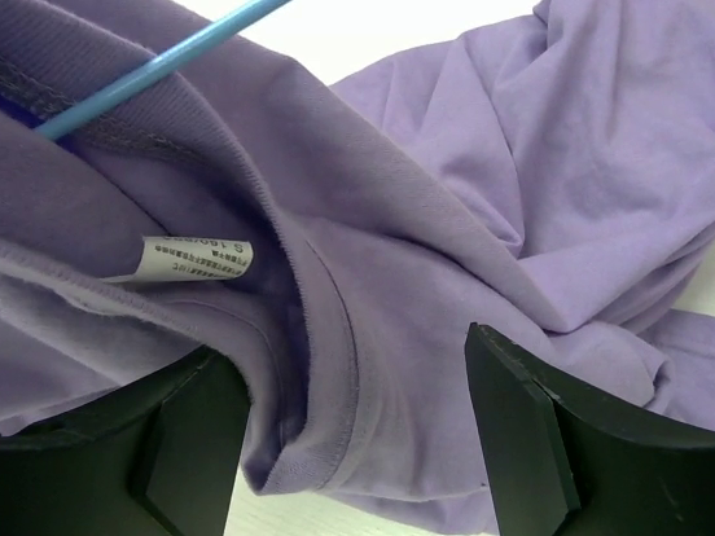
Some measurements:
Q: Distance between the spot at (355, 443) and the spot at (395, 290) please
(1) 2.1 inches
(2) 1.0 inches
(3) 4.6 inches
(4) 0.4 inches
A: 1
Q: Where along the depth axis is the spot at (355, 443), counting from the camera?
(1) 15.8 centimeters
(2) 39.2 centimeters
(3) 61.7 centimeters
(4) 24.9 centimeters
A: 1
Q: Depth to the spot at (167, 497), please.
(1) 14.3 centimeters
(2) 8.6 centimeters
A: 2
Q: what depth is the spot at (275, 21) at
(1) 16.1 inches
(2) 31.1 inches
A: 1
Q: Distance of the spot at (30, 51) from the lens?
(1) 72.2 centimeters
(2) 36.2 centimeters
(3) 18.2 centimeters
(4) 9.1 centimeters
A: 4
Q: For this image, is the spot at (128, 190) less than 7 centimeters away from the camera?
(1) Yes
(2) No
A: 2
